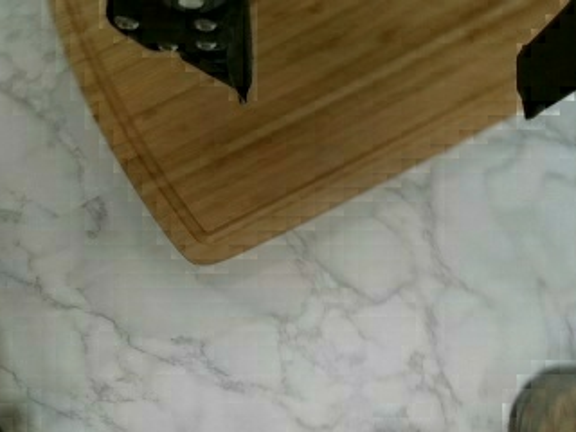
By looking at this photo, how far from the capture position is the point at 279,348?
41.9 cm

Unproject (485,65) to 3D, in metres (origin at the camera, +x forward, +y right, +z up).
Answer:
(0.413, 0.145, 0.111)

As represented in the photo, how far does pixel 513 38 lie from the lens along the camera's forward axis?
41.4 cm

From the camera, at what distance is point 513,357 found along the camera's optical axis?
41.7 centimetres

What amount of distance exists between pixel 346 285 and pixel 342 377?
0.068 m

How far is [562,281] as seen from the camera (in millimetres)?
421

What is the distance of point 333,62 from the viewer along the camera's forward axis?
41.9 cm

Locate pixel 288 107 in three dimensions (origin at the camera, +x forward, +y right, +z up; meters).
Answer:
(0.417, 0.001, 0.082)

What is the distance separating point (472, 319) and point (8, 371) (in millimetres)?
354

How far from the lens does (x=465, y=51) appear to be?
0.415 m

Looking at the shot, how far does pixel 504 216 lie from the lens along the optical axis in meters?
0.426

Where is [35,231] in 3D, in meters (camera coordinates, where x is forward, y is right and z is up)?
(0.431, -0.198, -0.012)

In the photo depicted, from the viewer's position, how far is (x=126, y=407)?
16.46 inches

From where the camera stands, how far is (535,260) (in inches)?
16.66

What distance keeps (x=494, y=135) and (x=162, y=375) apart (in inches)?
12.28

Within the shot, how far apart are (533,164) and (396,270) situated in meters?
0.133

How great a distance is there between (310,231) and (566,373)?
0.210m

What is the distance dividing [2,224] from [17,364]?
0.358 feet
